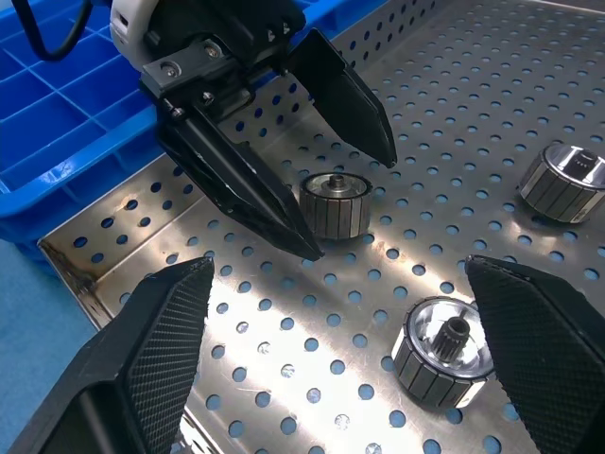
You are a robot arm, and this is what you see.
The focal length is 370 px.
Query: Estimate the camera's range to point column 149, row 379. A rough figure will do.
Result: around 6 cm
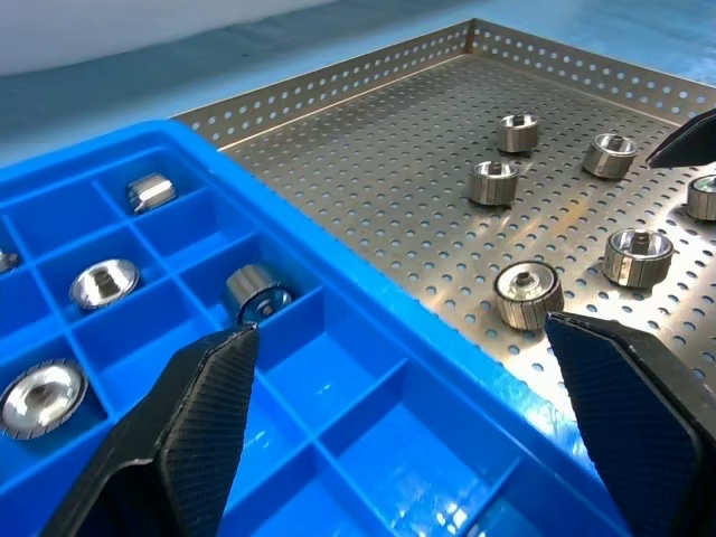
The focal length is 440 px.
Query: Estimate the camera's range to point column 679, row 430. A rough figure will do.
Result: around 6 cm
